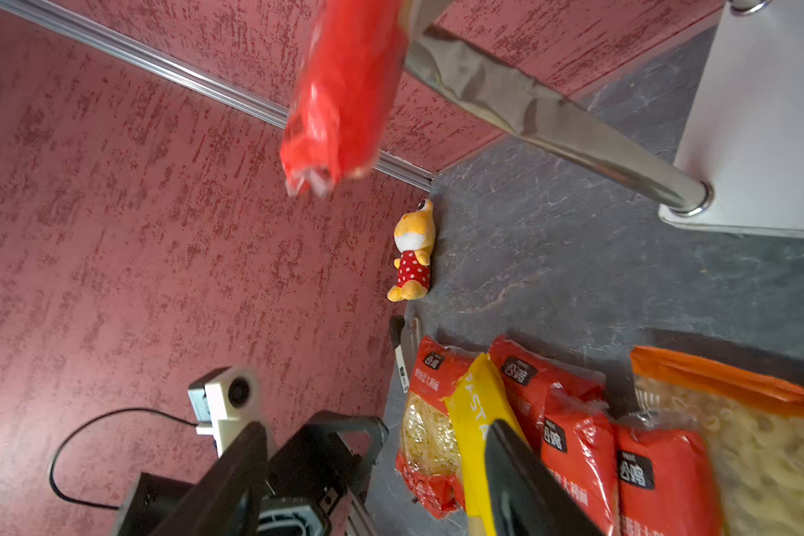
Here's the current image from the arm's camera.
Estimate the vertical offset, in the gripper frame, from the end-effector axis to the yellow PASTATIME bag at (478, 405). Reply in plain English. You'd move 9.6 in down.
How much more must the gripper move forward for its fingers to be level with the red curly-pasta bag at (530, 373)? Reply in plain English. Around 9.1 in forward.
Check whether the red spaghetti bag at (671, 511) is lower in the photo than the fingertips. Yes.
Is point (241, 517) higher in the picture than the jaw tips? No.
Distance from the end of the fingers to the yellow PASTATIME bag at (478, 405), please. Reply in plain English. Approximately 13.6 in.
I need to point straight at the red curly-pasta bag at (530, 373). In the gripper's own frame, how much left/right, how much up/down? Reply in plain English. Shift 7.3 in to the right and 8.6 in down.
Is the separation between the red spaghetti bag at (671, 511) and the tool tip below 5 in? no
